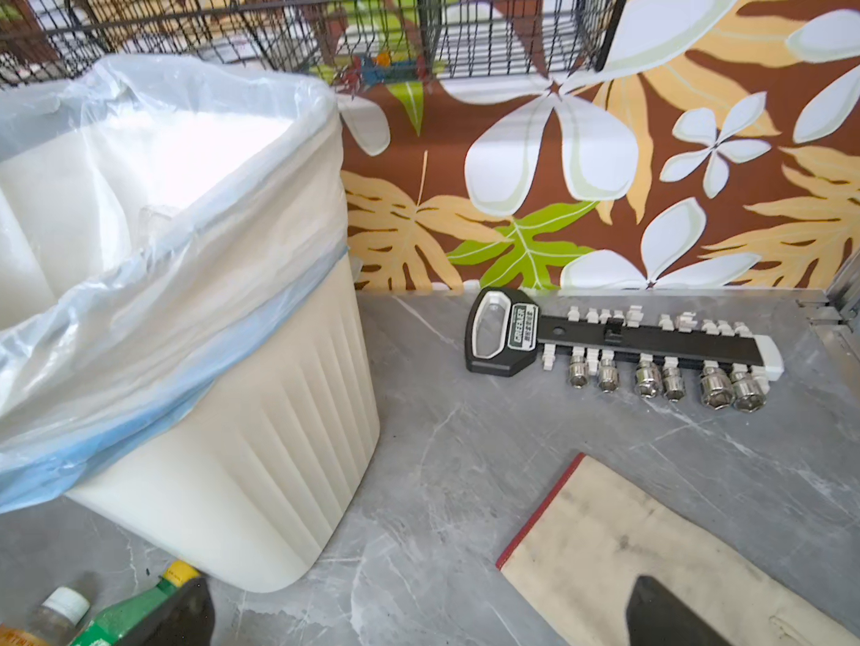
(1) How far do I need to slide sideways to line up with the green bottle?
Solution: 21.7 centimetres to the left
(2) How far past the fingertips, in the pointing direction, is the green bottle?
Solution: 13.6 centimetres
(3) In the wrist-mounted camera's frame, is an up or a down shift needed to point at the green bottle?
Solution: down
